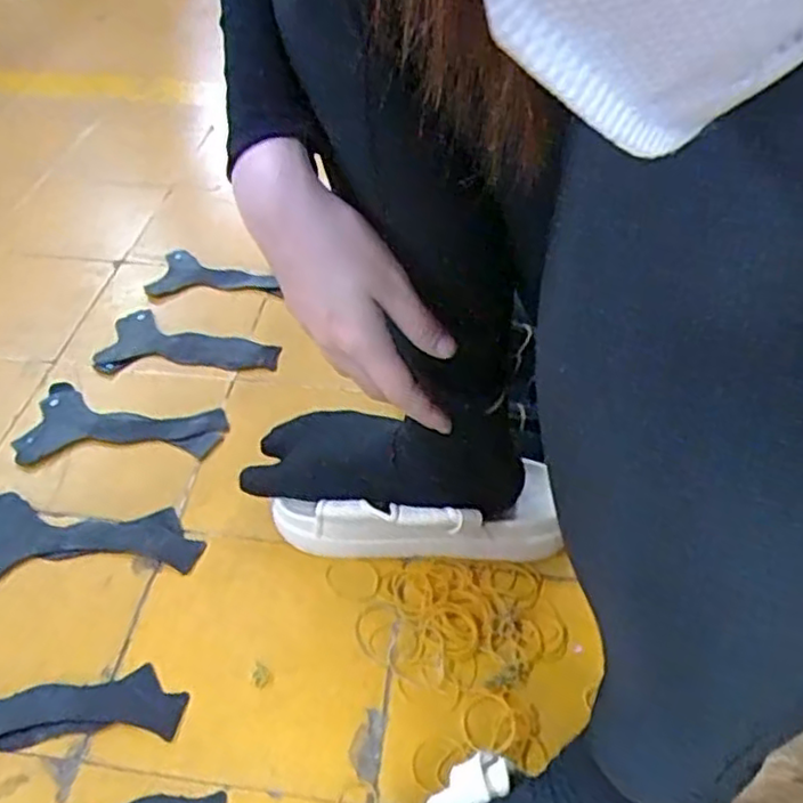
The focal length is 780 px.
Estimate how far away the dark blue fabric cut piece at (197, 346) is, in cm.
86.5
